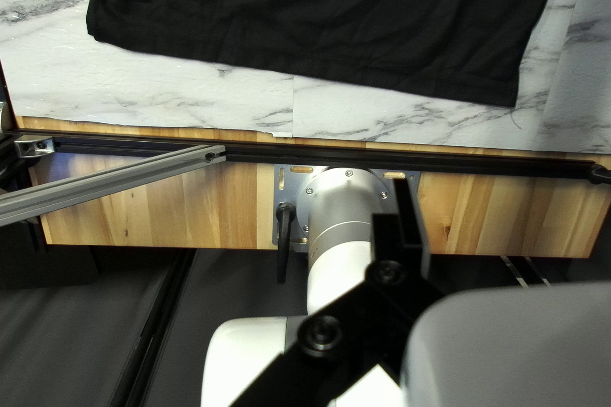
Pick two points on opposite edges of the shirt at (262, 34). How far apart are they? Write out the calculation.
True size ≈ 47.1 cm
Endpoints: (90, 34), (530, 34)
Size in pixels = 530 - 90 = 440 px
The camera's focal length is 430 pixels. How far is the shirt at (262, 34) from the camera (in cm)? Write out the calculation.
Depth = focal length · true size / size in pixels = 430 · 47.1 / 440 = 46.0 cm
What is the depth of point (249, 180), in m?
0.552
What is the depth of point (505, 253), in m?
0.641
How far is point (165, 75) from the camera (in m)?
0.478
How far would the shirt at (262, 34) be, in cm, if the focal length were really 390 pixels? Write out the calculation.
Depth = focal length · true size / size in pixels = 390 · 47.1 / 440 = 41.7 cm
